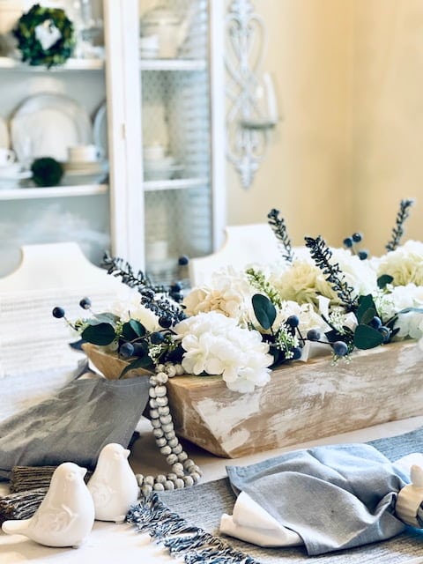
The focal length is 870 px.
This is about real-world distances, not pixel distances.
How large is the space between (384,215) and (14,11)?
1787mm

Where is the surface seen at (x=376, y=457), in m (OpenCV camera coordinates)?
(0.22, 0.24, 1.19)

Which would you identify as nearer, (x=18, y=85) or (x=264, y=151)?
(x=18, y=85)

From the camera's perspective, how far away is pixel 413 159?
359cm

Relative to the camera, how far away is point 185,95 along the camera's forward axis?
321 centimetres

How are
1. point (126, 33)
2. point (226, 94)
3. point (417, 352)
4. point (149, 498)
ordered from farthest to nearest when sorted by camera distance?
point (226, 94) → point (126, 33) → point (417, 352) → point (149, 498)

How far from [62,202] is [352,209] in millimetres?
1502

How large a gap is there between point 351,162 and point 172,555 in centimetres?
317

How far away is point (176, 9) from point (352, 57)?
42.1 inches

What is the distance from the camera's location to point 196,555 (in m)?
1.00

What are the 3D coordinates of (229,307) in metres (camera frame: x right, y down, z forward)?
(0.03, 0.04, 1.37)

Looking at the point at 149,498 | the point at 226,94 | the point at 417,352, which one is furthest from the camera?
the point at 226,94

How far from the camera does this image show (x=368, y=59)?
12.4 ft

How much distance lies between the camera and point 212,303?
1.40 metres

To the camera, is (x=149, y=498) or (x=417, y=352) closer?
(x=149, y=498)

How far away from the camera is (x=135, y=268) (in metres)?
3.12

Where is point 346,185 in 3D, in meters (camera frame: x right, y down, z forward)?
(0.62, -0.44, 4.01)

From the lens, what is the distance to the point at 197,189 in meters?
3.28

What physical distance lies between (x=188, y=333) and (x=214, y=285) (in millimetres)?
176

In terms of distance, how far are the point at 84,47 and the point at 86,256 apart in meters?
0.72

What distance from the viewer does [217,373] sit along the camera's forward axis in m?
1.23

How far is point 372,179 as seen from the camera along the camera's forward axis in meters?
3.85

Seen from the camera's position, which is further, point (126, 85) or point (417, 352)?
point (126, 85)
